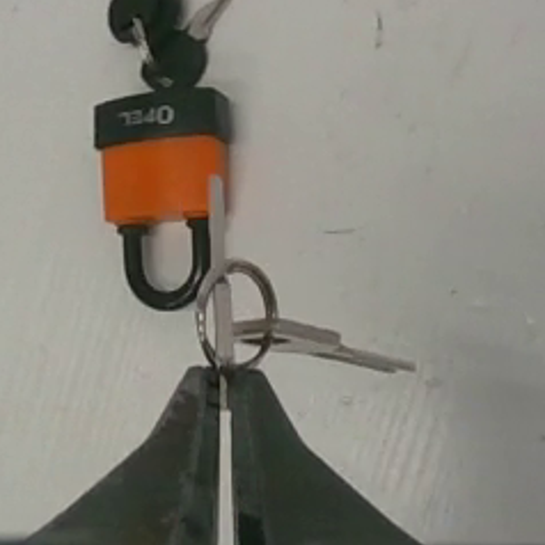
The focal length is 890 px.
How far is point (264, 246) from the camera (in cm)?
29.9
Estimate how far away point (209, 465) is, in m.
0.103
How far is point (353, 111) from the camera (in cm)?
29.4
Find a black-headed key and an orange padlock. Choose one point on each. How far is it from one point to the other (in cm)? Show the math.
Black-headed key: pixel (179, 58), depth: about 31.4 cm
Orange padlock: pixel (159, 138), depth: about 29.4 cm
Gap in the image plane: about 3.2 cm
Depth gap = 31.4 - 29.4 = 2.0 cm
Total distance = sqrt(gap in the image plane^2 + depth gap^2) = sqrt(3.2^2 + 2.0^2) = 3.8 cm
